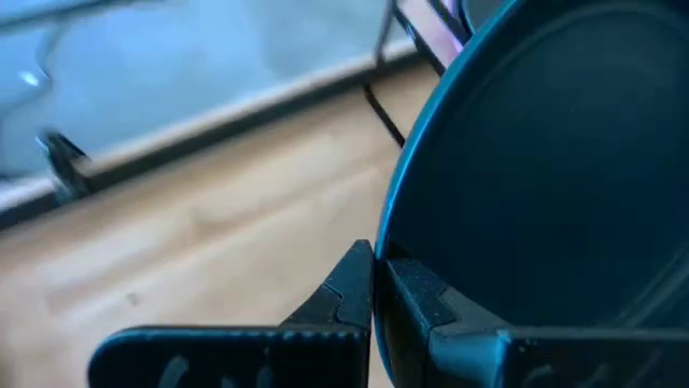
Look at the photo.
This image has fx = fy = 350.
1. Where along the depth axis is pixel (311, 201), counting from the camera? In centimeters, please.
39.0 centimeters
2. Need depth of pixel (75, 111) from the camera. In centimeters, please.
128.2 centimeters
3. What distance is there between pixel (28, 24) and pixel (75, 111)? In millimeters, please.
465 millimeters
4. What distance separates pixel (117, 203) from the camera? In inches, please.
14.0 inches
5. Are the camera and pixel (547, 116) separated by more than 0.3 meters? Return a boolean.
False
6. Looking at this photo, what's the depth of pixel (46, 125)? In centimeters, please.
124.8 centimeters
